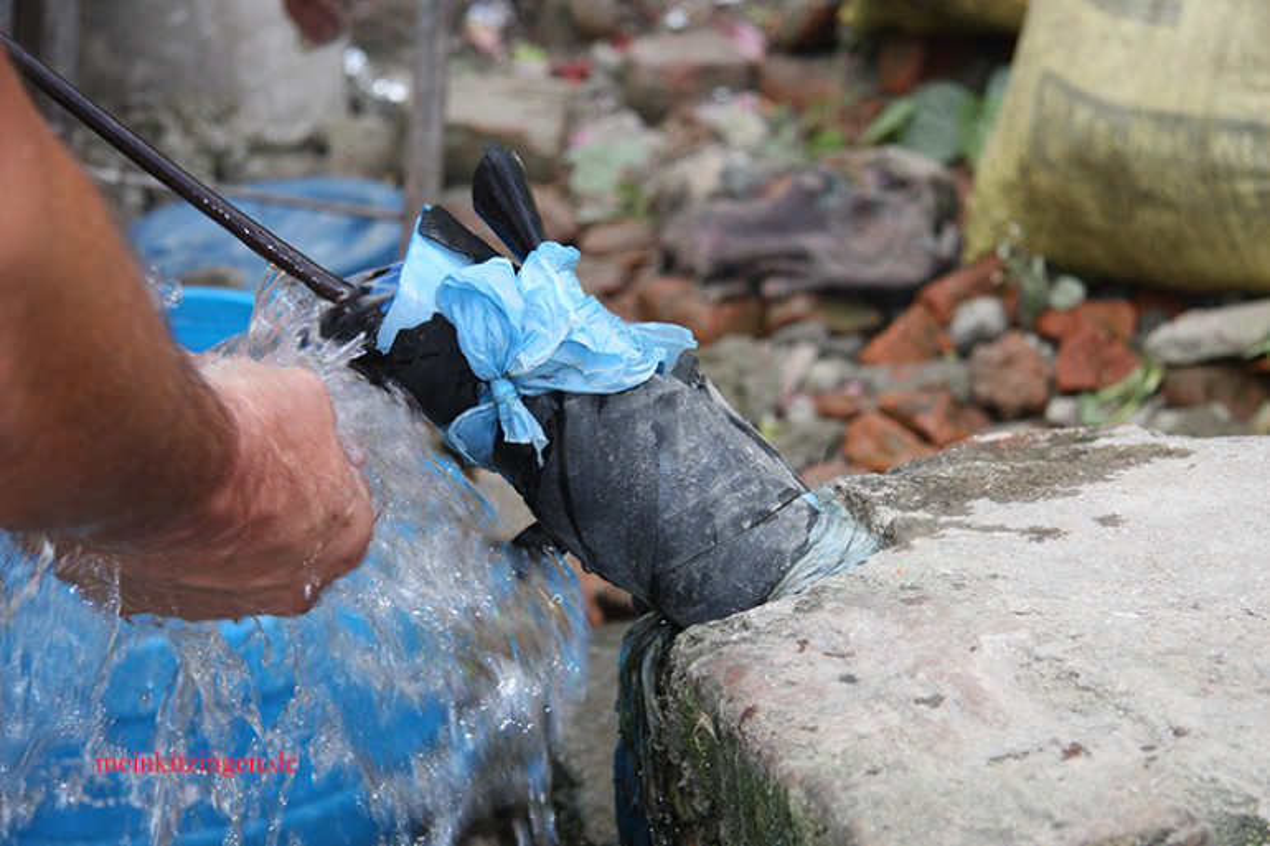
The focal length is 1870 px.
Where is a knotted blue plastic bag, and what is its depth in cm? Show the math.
Location: (523, 335)
Edges: (395, 299), (672, 365)
Size in pixels = sqrt((672 - 395)^2 + (365 - 299)^2) = 285 px
Real size ≈ 15.1 cm
Distance = focal length * real size / size in pixels = 1870 * 15.1 / 285 = 99.1 cm
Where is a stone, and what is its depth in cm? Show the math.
Location: (820, 228)
Edges: (665, 248), (955, 208)
Size in pixels = sqrt((955 - 665)^2 + (248 - 208)^2) = 293 px
Real size ≈ 27.5 cm
Distance = focal length * real size / size in pixels = 1870 * 27.5 / 293 = 175.5 cm
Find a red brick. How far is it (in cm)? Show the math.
Location: (883, 442)
Edges: (846, 436), (934, 451)
Size in pixels = sqrt((934 - 846)^2 + (451 - 436)^2) = 89 px
Real size ≈ 7.4 cm
Distance = focal length * real size / size in pixels = 1870 * 7.4 / 89 = 155.5 cm
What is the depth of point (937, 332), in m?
1.67
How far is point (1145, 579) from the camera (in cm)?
98.0
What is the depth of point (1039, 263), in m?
1.61
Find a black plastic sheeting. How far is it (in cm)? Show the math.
Location: (619, 452)
Edges: (421, 231), (767, 591)
Size in pixels = sqrt((767 - 421)^2 + (591 - 231)^2) = 499 px
Real size ≈ 26.9 cm
Distance = focal length * real size / size in pixels = 1870 * 26.9 / 499 = 100.8 cm
